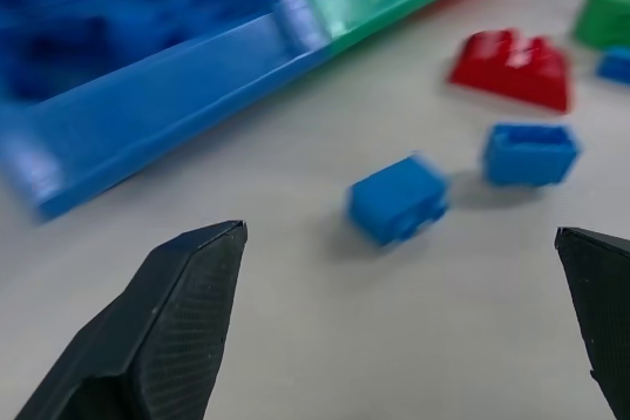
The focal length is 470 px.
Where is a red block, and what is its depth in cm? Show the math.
Location: (488, 67)
Edges: (463, 50), (568, 79)
Apparent span = √((568 − 463)² + (79 − 50)²) = 109 px
Actual span ≈ 5.2 cm
Depth = focal length × actual span / apparent span = 470 × 5.2 / 109 = 22.4 cm
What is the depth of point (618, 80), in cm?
24.6
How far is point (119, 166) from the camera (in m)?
0.136
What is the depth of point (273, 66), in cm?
17.2
